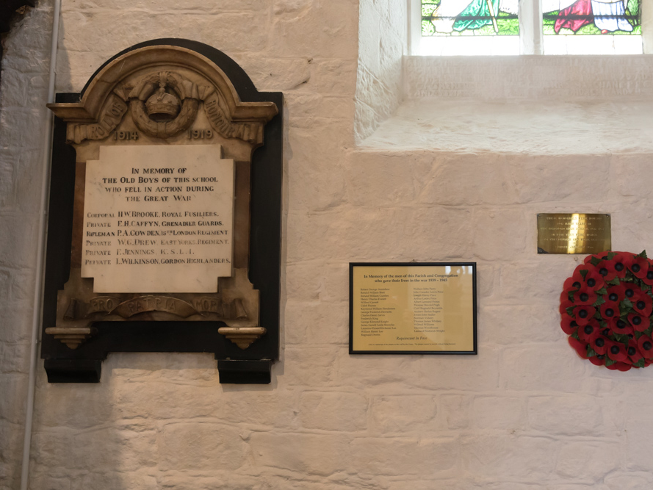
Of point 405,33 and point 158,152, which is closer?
point 158,152

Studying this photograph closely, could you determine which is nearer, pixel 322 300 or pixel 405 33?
pixel 322 300

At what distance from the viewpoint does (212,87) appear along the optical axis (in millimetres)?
2211

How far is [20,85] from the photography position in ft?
7.62

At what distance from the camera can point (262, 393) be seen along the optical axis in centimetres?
210

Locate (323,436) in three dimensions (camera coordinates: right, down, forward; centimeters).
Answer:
(-1, 75, 207)

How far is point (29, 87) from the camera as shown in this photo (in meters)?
2.32

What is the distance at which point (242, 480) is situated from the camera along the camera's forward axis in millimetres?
2074

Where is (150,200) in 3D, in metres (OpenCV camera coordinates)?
(-0.72, -0.18, 2.18)

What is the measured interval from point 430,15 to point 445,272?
1594mm

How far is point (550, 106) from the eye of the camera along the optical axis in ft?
8.35

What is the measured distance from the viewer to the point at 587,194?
2.12 meters

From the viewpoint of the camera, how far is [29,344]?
85.9 inches

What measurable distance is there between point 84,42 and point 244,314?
1.38 metres

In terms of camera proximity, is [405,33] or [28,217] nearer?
[28,217]

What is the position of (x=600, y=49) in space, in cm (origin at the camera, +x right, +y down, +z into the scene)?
(146, -104, 280)

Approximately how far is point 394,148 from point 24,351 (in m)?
1.73

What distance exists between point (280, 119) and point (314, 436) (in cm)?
129

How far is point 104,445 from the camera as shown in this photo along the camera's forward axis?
2.12 meters

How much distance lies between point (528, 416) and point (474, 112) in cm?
139

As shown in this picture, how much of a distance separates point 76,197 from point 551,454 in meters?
2.14
